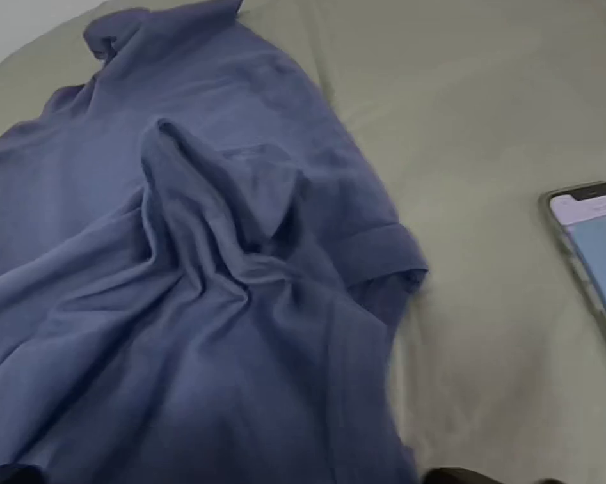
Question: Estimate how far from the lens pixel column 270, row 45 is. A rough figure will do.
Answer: 26 centimetres

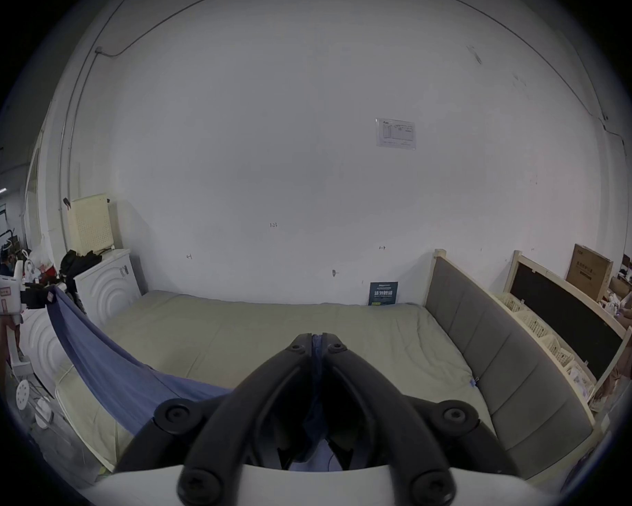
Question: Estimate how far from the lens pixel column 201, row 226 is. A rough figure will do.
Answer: 111 centimetres

